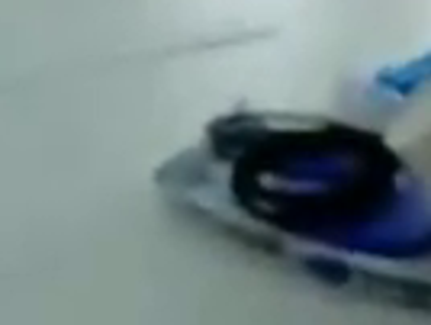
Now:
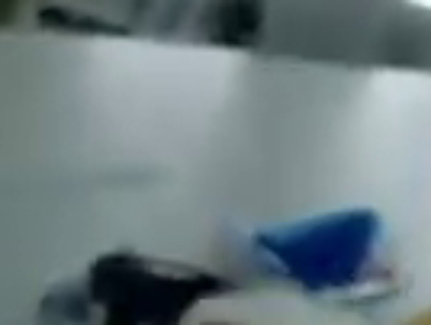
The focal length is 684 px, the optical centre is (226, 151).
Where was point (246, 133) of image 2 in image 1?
out of view
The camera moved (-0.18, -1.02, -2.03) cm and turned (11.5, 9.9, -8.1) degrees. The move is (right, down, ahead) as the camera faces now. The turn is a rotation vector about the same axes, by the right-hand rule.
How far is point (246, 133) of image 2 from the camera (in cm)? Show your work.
In image 1: out of view, so can't triangulate
Depth: about 89.0 cm
